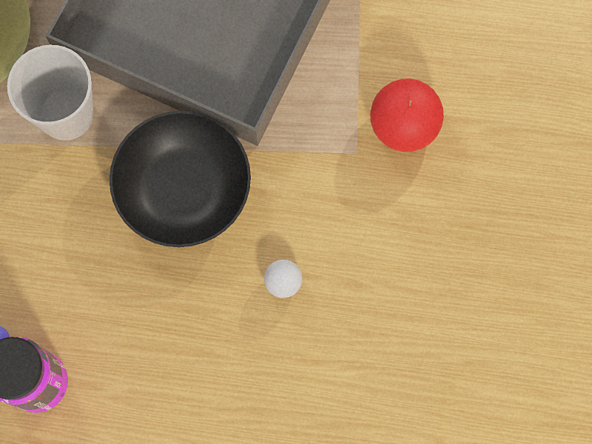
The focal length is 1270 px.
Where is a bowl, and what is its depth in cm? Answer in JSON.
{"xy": [180, 178], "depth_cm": 136.1}
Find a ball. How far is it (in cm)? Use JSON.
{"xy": [283, 278], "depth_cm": 130.1}
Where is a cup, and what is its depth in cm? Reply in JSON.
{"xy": [52, 91], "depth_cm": 137.9}
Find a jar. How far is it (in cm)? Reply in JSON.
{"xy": [30, 375], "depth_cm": 118.7}
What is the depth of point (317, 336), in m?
1.327
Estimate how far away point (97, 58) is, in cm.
133.8
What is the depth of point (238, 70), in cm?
138.9
